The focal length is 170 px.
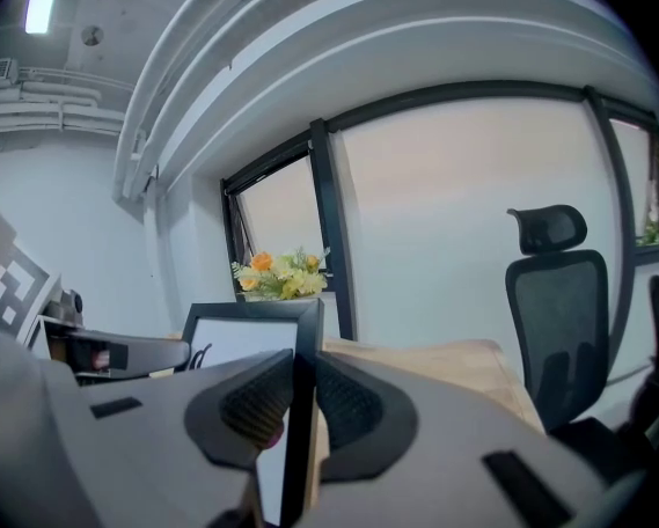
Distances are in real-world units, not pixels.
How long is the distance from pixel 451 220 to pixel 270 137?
106.0cm

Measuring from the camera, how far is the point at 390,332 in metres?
0.876

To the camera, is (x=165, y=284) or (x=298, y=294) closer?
(x=298, y=294)

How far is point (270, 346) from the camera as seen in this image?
11.5 centimetres

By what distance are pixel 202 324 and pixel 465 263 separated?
92.6cm

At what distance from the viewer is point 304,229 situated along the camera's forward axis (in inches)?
42.27

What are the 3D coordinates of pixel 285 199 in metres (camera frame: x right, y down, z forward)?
(-0.280, -0.420, 1.072)

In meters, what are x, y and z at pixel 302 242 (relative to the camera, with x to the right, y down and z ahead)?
(-0.170, -0.138, 1.101)

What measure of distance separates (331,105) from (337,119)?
85 mm

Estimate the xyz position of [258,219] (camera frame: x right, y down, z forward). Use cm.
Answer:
(-52.5, -33.9, 122.0)

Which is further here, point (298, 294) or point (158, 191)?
point (158, 191)

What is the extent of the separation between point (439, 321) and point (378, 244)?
48.3cm

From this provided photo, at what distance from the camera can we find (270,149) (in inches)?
38.70

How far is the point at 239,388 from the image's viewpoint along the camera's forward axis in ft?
0.181

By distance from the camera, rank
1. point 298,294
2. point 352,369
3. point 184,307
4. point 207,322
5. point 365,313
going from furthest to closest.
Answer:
1. point 184,307
2. point 365,313
3. point 298,294
4. point 207,322
5. point 352,369

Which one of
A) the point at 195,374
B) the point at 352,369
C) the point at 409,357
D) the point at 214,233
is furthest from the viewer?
the point at 214,233

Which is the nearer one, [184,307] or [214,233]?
[214,233]

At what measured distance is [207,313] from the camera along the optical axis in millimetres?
134

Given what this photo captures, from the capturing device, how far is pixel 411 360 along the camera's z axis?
0.424 metres

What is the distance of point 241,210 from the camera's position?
128.0 cm

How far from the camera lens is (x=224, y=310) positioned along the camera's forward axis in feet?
0.426

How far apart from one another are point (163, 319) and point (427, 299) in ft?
6.819

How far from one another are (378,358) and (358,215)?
668mm
